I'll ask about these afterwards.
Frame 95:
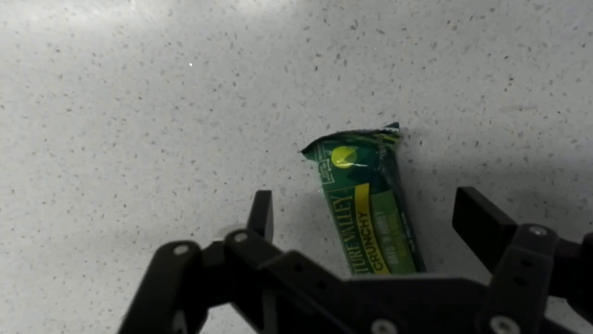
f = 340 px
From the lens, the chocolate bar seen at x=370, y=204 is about 7.3 in away.
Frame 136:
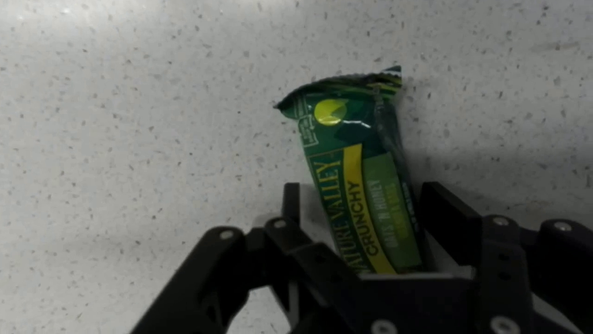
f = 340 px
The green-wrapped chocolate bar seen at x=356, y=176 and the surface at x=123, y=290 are 6.5 in apart.
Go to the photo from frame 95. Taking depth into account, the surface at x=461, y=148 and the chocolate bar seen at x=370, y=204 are 2.5 in apart.
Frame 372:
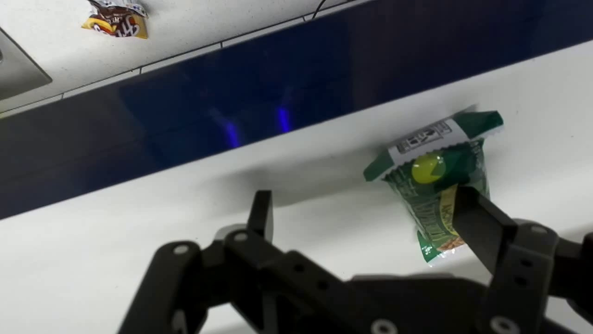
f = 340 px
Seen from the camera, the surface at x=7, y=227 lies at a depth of 5.7 in.
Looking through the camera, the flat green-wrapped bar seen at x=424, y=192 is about 6.0 in away.
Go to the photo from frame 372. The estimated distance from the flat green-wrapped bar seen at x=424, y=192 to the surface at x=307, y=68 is 3.1 in.
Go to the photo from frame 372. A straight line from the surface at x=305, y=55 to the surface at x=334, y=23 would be 1.0 in long.
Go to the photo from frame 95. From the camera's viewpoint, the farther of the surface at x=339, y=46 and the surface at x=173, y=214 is the surface at x=173, y=214.
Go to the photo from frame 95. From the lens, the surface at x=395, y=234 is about 7.4 in away.
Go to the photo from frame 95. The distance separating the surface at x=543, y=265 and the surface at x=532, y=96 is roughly 5.1 in.
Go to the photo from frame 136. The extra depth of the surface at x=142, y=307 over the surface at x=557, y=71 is 2.5 in.
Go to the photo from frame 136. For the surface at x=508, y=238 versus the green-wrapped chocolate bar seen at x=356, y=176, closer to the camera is the surface at x=508, y=238.
